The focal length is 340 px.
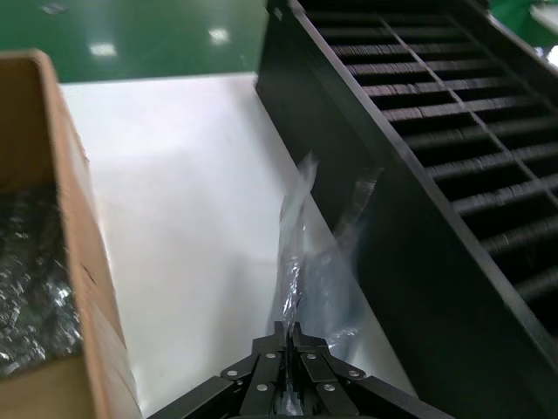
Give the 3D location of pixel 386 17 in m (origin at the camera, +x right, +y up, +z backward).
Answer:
(0.153, 0.266, -0.473)

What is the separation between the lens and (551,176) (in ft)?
1.20

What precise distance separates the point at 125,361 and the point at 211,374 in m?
0.07

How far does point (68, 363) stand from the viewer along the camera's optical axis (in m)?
0.27

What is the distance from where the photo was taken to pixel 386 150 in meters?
0.28

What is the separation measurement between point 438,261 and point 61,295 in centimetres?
29.3

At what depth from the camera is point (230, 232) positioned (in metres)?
0.37

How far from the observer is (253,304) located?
33.3 centimetres

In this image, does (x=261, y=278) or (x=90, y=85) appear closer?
(x=261, y=278)

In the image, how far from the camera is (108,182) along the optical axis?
0.37m

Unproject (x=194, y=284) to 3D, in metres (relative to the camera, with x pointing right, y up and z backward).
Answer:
(-0.079, -0.074, -0.331)

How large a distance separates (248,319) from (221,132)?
249 mm

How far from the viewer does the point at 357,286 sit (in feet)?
1.20

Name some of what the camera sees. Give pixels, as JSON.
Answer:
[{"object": "bag", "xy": [316, 263]}]

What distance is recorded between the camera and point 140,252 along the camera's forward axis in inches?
13.23

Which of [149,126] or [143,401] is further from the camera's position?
[149,126]

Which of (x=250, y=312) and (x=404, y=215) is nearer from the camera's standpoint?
(x=404, y=215)

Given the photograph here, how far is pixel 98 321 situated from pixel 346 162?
25.9 cm
